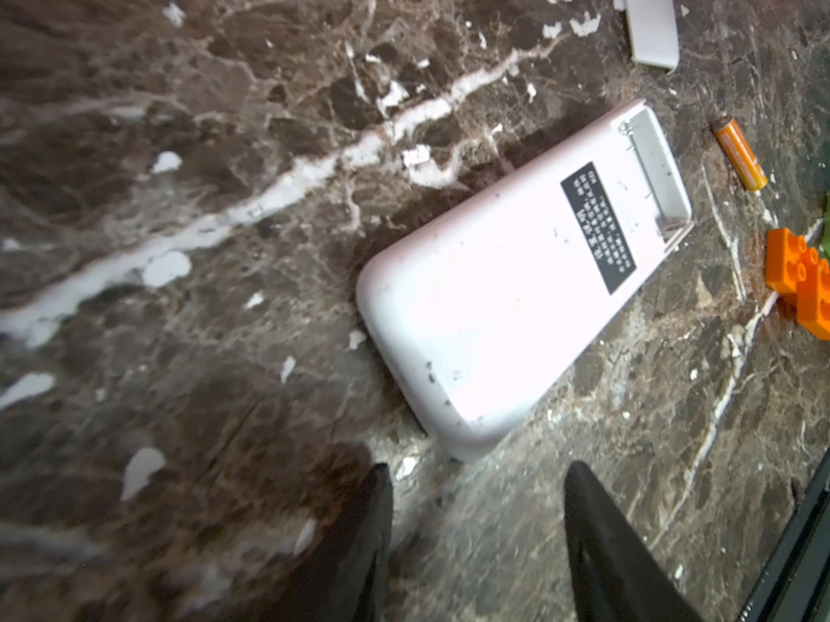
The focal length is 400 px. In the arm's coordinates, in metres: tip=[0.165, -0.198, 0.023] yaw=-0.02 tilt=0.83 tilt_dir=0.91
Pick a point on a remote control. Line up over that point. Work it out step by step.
Remote control: pixel (526, 282)
Spot straight below the gripper: (439, 468)
Offset right in the image ≈ 0.015 m
Offset up in the image ≈ 0.045 m
Image right, in the arm's axes = (cos(yaw), sin(yaw)) = (cos(-0.02), sin(-0.02)) = (1.000, -0.020)
Image up, in the arm's axes = (-sin(yaw), cos(yaw)) = (0.020, 1.000)
Move = offset right × image right + offset up × image up = 0.015 × (1.000, -0.020) + 0.045 × (0.020, 1.000) = (0.016, 0.045) m
Goal = tip + move = (0.165, -0.198) + (0.016, 0.045) = (0.181, -0.153) m
Distance to move = √(0.016² + 0.045²) = 0.048 m
Lined up to begin with (within 0.02 m)? 0.048 ≥ 0.02, so no
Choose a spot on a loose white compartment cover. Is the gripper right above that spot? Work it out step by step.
Loose white compartment cover: pixel (649, 9)
Spot straight below the gripper: (439, 468)
Offset right in the image ≈ 0.102 m
Offset up in the image ≈ 0.168 m
Image right, in the arm's axes = (cos(yaw), sin(yaw)) = (cos(-0.02), sin(-0.02)) = (1.000, -0.020)
Image up, in the arm's axes = (-sin(yaw), cos(yaw)) = (0.020, 1.000)
Move = offset right × image right + offset up × image up = 0.102 × (1.000, -0.020) + 0.168 × (0.020, 1.000) = (0.105, 0.166) m
Goal = tip + move = (0.165, -0.198) + (0.105, 0.166) = (0.270, -0.032) m
Distance to move = √(0.105² + 0.166²) = 0.196 m
Lined up (within 0.02 m)? 0.196 ≥ 0.02, so no
